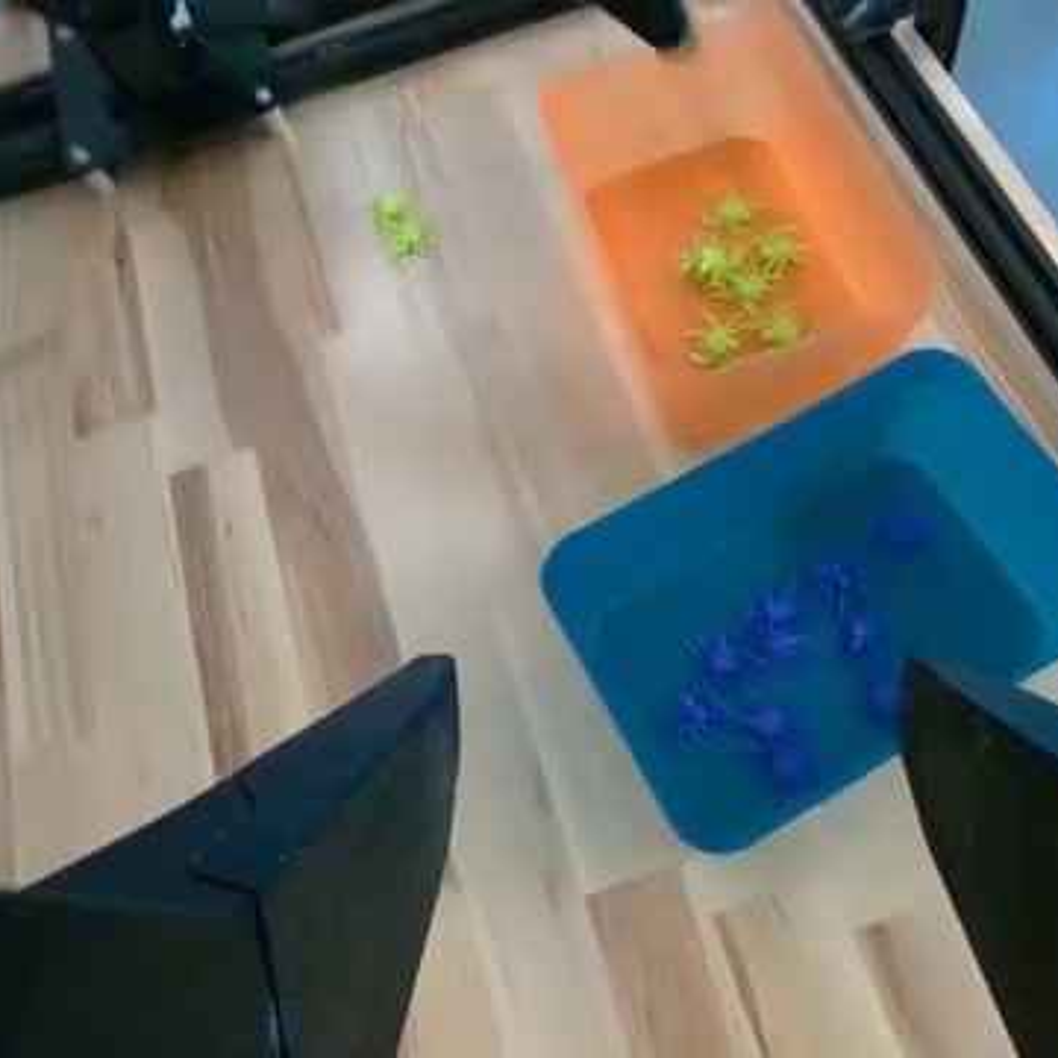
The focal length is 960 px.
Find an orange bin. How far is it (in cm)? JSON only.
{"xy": [718, 119], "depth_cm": 51.1}
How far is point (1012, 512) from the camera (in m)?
0.378
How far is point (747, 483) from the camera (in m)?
0.385
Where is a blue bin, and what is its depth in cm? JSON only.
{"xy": [1000, 577], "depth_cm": 39.4}
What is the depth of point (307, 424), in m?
0.466
